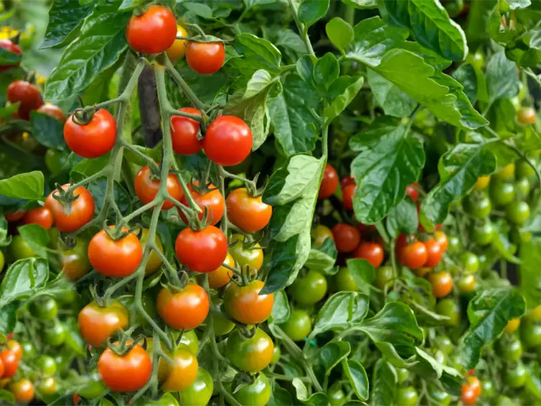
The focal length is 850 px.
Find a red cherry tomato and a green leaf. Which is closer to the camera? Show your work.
Red cherry tomato: at (91, 134), depth ≈ 45.0 cm
Green leaf: at (383, 168), depth ≈ 60.3 cm
Compare the depths: 45.0 < 60.3
Answer: red cherry tomato
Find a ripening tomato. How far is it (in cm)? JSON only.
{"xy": [115, 254], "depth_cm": 43.7}
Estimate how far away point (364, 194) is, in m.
0.59
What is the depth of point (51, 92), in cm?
49.6
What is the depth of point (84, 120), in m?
0.45
